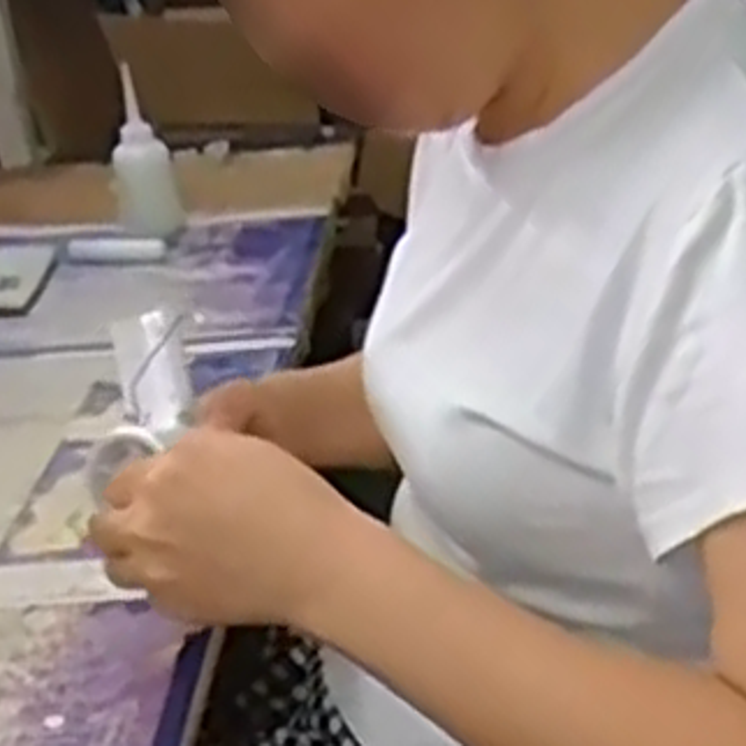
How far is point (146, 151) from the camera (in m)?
1.37
